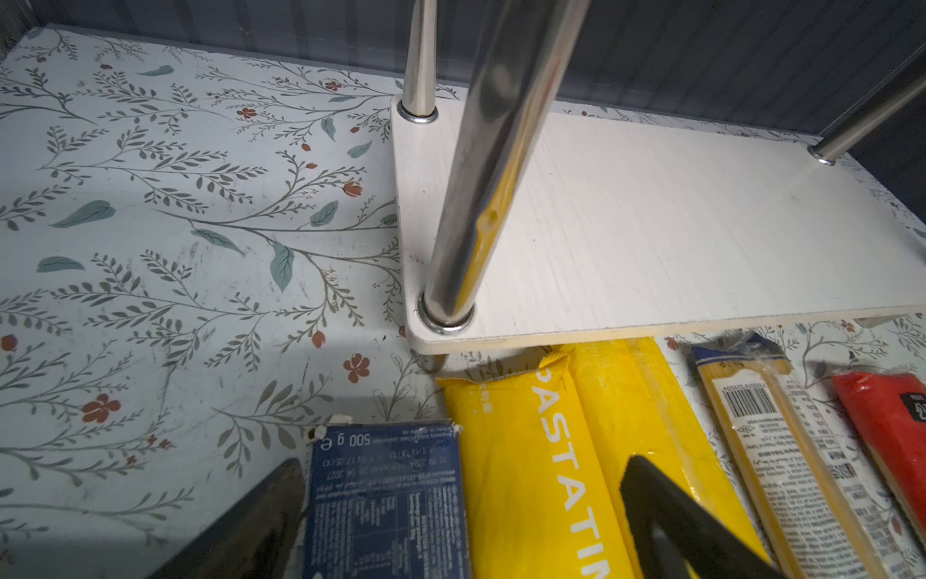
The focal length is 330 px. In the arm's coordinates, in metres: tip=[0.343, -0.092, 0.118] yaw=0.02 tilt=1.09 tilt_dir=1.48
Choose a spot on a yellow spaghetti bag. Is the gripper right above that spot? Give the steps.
Yellow spaghetti bag: pixel (541, 523)
Going straight down, the gripper lands at: (432, 494)
Gap right in the picture ≈ 0.056 m
Gap up in the picture ≈ -0.010 m
Picture right, in the arm's axes = (cos(yaw), sin(yaw)) = (cos(0.02), sin(0.02)) = (1.000, 0.020)
Picture up, in the arm's axes = (-sin(yaw), cos(yaw)) = (-0.020, 1.000)
Move = gap right * picture right + gap up * picture up = 0.056 * (1.000, 0.020) + (-0.010) * (-0.020, 1.000) = (0.056, -0.009) m
Goal = tip + move = (0.343, -0.092) + (0.056, -0.009) = (0.399, -0.101) m
Length of the move = sqrt(0.056^2 + (-0.009)^2) = 0.057 m
Lined up (within 0.02 m)? 0.057 >= 0.02, so no
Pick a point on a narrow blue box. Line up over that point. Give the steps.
Narrow blue box: pixel (387, 515)
Going straight down, the gripper lands at: (432, 494)
Gap right in the picture ≈ -0.020 m
Gap up in the picture ≈ -0.008 m
Picture right, in the arm's axes = (cos(yaw), sin(yaw)) = (cos(0.02), sin(0.02)) = (1.000, 0.020)
Picture up, in the arm's axes = (-sin(yaw), cos(yaw)) = (-0.020, 1.000)
Move = gap right * picture right + gap up * picture up = -0.020 * (1.000, 0.020) + (-0.008) * (-0.020, 1.000) = (-0.020, -0.008) m
Goal = tip + move = (0.343, -0.092) + (-0.020, -0.008) = (0.323, -0.100) m
Length of the move = sqrt((-0.020)^2 + (-0.008)^2) = 0.022 m
Lined up before the move (within 0.02 m)? 0.022 >= 0.02, so no
